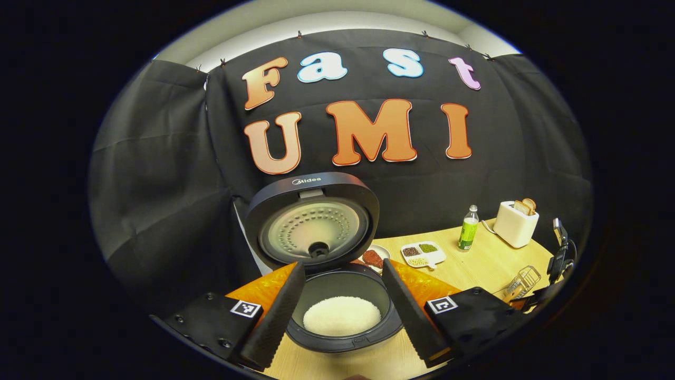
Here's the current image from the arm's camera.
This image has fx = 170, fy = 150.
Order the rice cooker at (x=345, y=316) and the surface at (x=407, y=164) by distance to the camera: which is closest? The rice cooker at (x=345, y=316).
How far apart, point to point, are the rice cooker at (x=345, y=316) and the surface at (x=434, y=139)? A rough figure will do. ~76 cm.
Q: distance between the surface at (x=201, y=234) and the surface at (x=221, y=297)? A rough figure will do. ~78 cm.
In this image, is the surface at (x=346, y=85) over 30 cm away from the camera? Yes.
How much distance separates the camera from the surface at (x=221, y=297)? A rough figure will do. ~6 cm.
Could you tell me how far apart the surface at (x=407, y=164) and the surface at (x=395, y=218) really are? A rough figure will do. ~27 cm.
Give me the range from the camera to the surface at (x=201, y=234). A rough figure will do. ~57 cm.
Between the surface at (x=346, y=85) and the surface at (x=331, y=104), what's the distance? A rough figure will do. ~12 cm.
